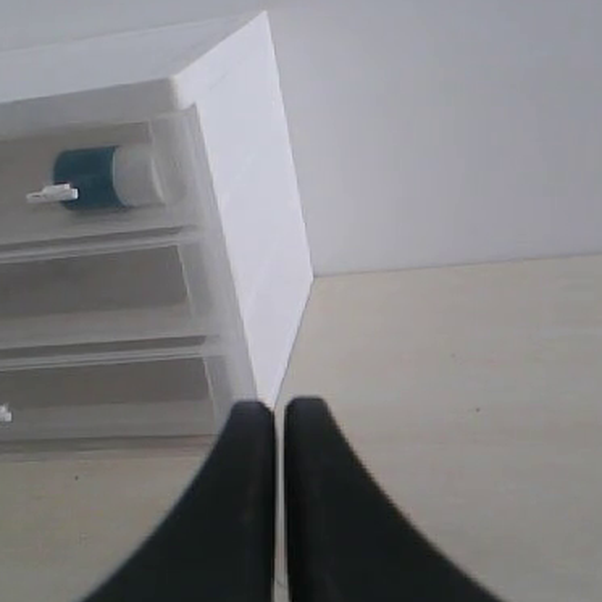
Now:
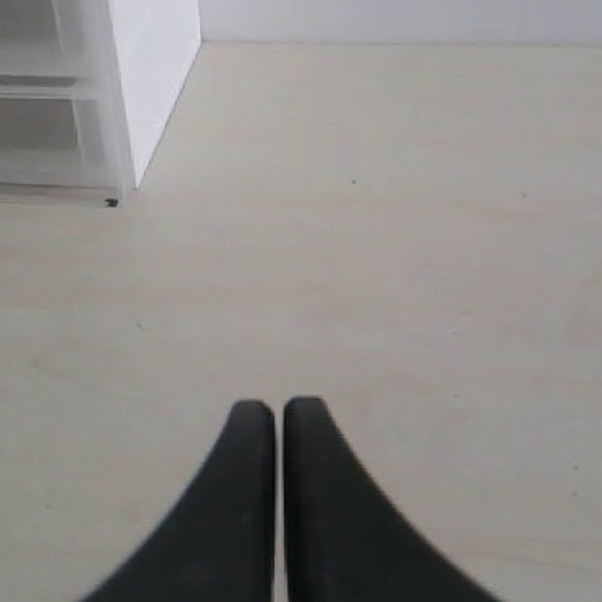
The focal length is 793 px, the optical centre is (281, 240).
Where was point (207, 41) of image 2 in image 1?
[319, 275]
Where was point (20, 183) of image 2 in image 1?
[158, 436]
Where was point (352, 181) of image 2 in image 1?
[475, 407]
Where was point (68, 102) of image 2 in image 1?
[199, 359]
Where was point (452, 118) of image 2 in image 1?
[568, 332]
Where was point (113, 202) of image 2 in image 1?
hidden
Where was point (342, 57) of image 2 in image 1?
[449, 278]
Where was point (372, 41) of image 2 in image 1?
[475, 260]
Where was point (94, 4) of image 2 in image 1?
[218, 271]
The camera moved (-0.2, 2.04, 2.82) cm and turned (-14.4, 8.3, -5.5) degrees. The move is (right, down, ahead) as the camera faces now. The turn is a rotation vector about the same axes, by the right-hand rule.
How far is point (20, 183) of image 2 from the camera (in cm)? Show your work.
Match in image 1: (158, 436)
Lens distortion: small
Without the rotation = (158, 436) rotated by (14.4, -8.3, 5.5) degrees = (33, 218)
Parallax in y = 218 − 183 = 35 px
Pixels from centre = 218 − 240 = -22 px
Depth = (focal length × move down − pixels from centre × move ahead) / parallax = (793 × 2.04 − (-22) × 2.82) / 35 = (1617.72 − (-62.04)) / 35 = 1679.76 / 35 = 48.0 cm
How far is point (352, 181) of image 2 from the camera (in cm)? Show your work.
Match in image 1: (475, 407)
Lens distortion: small
Without the rotation = (475, 407) rotated by (14.4, -8.3, 5.5) degrees = (347, 215)
Parallax in y = 215 − 181 = 34 px
Pixels from centre = 215 − 240 = -25 px
Depth = (focal length × move down − pixels from centre × move ahead) / parallax = (793 × 2.04 − (-25) × 2.82) / 34 = (1617.72 − (-70.5)) / 34 = 1688.22 / 34 = 49.7 cm
